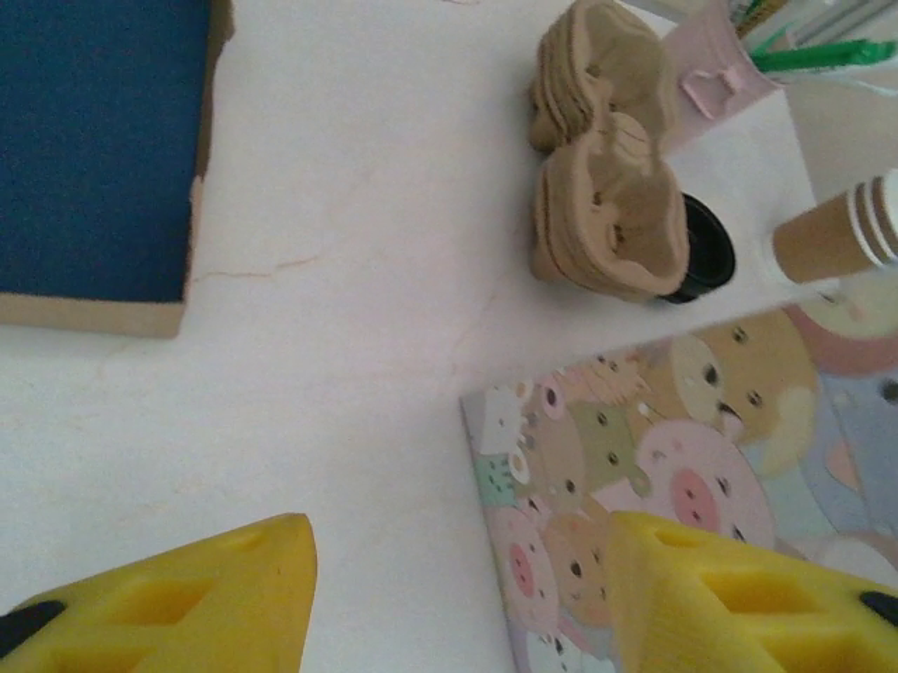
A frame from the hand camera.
alignment offset from the gripper axis to the cardboard box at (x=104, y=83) = Left 17.8 centimetres and up 6.7 centimetres.
remaining stroke from fingertips to the cardboard box = 23.4 centimetres.
